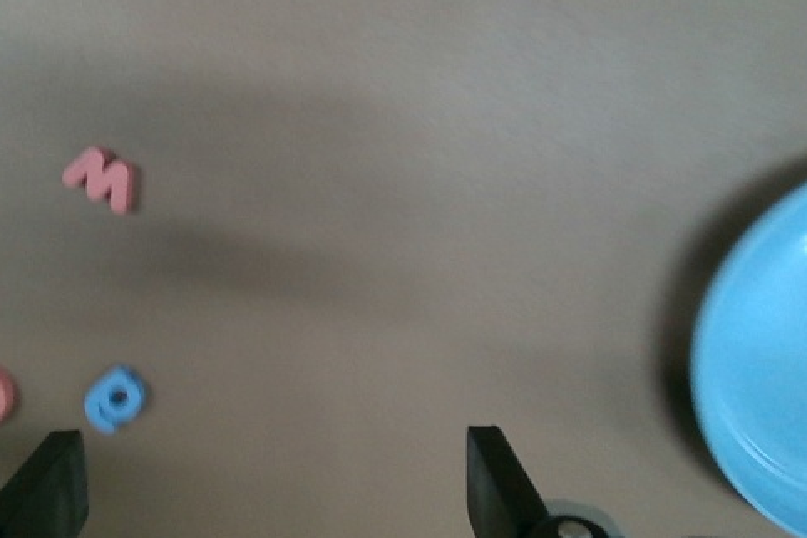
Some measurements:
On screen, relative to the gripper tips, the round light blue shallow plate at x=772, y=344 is higher.
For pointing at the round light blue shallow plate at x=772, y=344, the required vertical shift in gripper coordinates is down.
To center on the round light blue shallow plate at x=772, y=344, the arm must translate right.
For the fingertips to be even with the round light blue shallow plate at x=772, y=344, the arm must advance 0.144 meters.
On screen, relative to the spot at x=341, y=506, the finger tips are higher.
